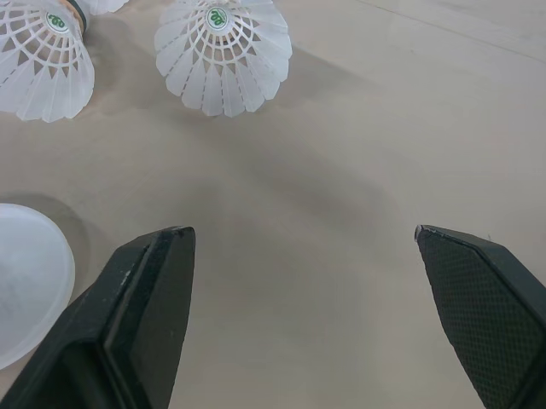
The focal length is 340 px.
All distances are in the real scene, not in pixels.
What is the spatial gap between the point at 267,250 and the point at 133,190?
6.8 centimetres

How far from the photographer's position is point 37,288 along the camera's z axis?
127mm

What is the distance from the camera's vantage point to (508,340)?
0.063 m

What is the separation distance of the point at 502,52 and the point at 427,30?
47mm

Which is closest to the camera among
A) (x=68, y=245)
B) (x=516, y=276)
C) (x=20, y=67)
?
(x=516, y=276)

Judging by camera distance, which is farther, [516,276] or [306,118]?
[306,118]

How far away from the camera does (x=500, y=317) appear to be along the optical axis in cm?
6.5

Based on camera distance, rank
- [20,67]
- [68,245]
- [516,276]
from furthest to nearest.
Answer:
[20,67]
[68,245]
[516,276]

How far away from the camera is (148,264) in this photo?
0.068 meters

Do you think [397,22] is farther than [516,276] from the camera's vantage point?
Yes

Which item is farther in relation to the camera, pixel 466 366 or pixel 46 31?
pixel 46 31

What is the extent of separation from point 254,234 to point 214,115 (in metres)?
0.073

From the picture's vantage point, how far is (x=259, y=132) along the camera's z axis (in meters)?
0.171

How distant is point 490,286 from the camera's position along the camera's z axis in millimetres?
68

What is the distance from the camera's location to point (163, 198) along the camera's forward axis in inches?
5.85

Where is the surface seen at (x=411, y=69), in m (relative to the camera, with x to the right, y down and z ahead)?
(0.082, -0.081, 0.198)

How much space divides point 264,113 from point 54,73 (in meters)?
0.112

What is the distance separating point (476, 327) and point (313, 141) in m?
0.117

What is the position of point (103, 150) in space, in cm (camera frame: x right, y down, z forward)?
(-8.2, -2.6, 16.1)

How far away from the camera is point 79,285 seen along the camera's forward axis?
0.421ft

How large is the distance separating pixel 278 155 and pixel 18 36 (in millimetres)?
154

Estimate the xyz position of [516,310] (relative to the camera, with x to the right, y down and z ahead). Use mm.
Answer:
(45, 19, 61)

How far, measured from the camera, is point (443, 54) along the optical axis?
0.206 metres
